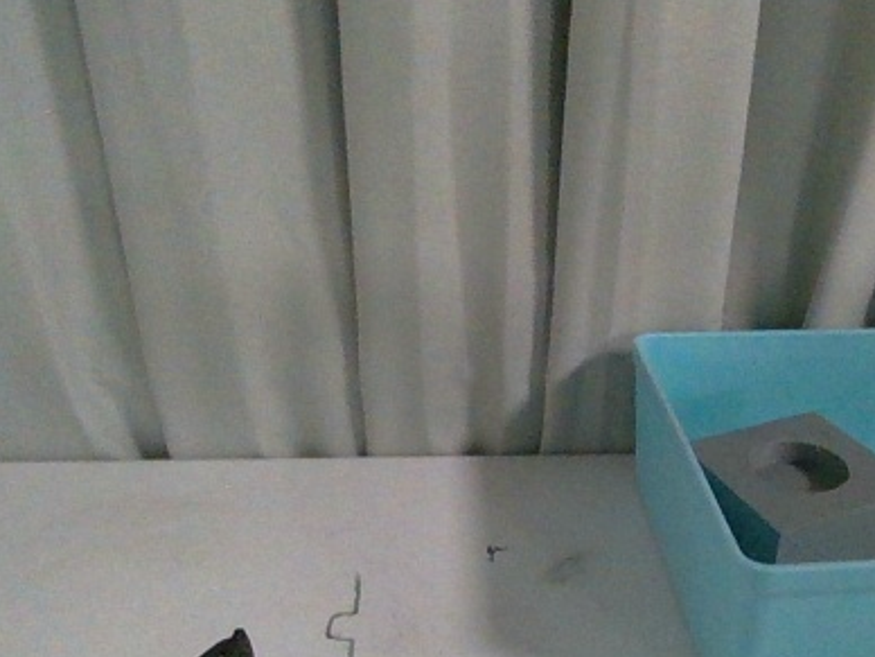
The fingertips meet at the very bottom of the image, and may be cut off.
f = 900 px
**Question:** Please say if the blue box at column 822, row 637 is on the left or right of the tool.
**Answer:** right

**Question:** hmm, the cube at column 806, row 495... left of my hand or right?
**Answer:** right

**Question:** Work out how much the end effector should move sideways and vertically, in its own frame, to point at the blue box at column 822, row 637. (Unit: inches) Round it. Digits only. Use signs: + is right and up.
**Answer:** (5, -7)

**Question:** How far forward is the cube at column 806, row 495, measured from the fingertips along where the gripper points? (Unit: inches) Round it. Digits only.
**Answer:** 12

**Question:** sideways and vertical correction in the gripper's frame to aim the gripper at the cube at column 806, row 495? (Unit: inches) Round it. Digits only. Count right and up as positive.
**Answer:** (5, -7)

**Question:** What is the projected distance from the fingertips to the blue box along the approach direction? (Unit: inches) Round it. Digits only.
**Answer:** 9

